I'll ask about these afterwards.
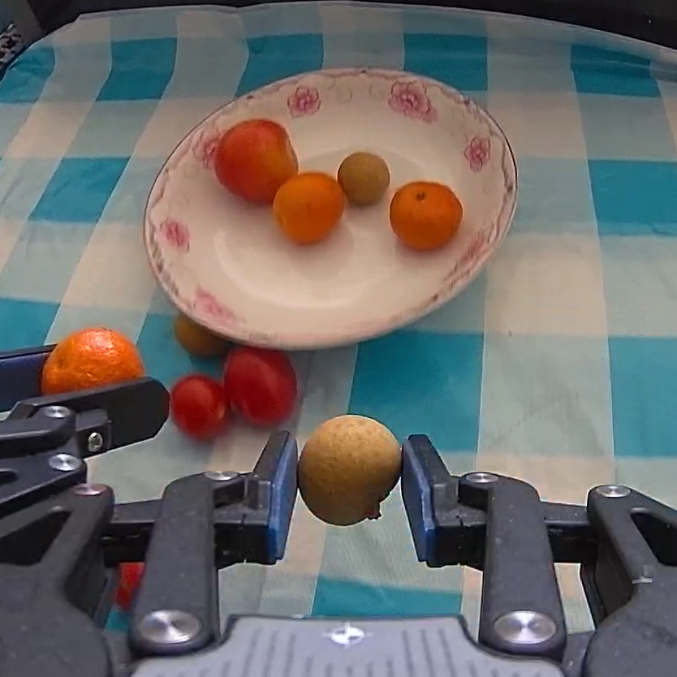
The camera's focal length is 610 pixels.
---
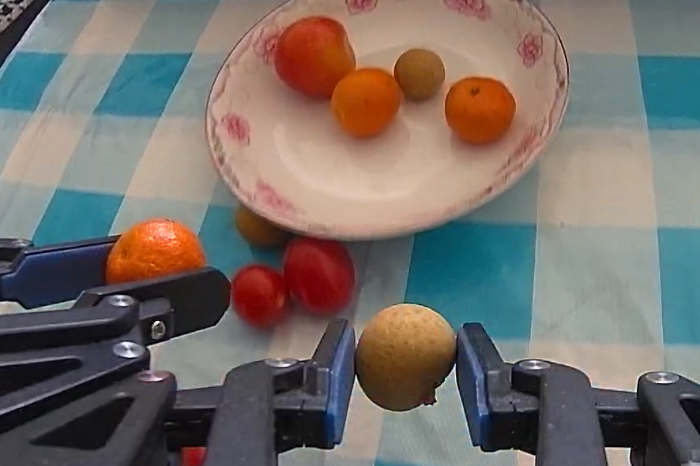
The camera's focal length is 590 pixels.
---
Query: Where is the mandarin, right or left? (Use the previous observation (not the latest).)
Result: left
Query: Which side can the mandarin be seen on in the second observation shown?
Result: left
